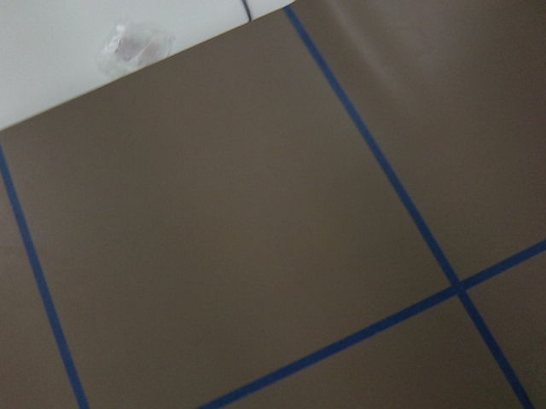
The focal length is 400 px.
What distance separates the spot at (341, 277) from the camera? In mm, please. 416 mm or so.
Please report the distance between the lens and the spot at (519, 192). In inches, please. 17.0 in.
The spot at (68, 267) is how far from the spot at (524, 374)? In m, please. Around 0.485 m, point to point.
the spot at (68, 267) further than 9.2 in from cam Yep
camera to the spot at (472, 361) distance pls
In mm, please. Roughly 391 mm from the viewpoint.
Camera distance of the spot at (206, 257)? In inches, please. Depth: 16.8 in.
